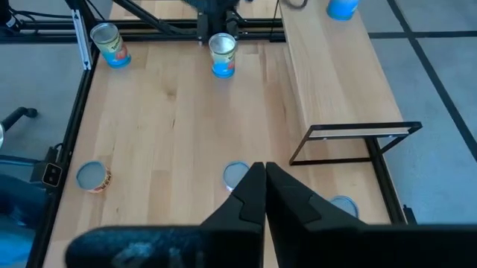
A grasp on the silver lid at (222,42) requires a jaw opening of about 6.8 centimetres.
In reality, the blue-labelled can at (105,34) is 6.4 centimetres wide.
